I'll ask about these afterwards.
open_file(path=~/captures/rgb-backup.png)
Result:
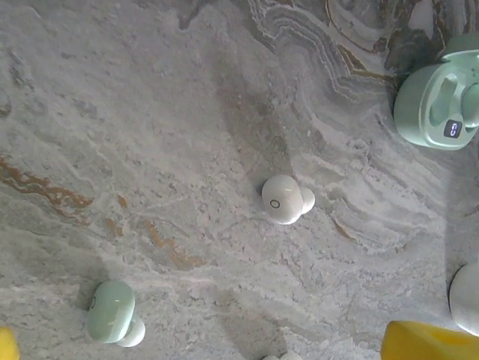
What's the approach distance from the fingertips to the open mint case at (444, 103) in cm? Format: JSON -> {"estimate_cm": 11.5}
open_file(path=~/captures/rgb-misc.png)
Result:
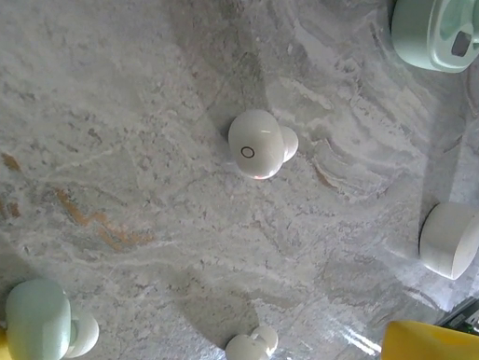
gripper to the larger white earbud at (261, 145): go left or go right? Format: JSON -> {"estimate": "right"}
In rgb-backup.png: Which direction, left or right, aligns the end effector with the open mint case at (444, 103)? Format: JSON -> {"estimate": "right"}
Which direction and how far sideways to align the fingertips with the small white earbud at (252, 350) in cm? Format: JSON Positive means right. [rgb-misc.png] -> {"right_cm": 2.3}
